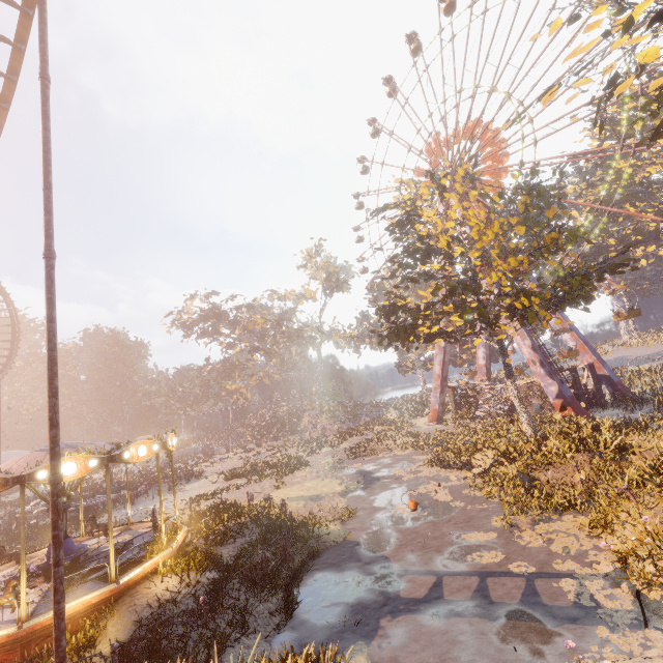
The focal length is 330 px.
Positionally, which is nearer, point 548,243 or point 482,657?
point 482,657

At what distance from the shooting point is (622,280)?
65.6 m

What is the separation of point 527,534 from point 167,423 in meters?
73.2

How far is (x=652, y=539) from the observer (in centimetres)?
891

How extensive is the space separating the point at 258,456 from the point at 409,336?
26.3m

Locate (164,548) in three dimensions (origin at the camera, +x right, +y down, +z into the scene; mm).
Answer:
(-5768, 7483, 11430)

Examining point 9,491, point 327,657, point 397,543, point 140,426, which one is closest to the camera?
point 327,657

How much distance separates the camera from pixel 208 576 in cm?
1042

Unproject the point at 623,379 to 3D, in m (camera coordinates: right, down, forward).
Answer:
(33.79, 5.58, 38.41)

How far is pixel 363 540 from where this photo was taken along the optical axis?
13570mm

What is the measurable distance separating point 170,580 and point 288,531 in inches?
183

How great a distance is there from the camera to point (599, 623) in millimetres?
7465

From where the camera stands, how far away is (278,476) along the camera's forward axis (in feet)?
80.6

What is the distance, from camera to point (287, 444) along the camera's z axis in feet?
139

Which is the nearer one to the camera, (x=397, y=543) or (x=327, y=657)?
(x=327, y=657)

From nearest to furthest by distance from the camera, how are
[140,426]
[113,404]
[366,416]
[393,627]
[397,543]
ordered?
[393,627] < [397,543] < [366,416] < [140,426] < [113,404]

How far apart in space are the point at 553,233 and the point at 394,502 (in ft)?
51.4

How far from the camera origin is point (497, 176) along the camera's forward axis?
116ft

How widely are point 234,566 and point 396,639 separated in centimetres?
559

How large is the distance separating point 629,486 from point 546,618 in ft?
21.8

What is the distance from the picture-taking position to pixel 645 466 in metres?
11.7

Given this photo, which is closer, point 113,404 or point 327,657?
point 327,657

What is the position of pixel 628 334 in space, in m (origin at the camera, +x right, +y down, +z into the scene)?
(59.09, 0.52, 66.00)
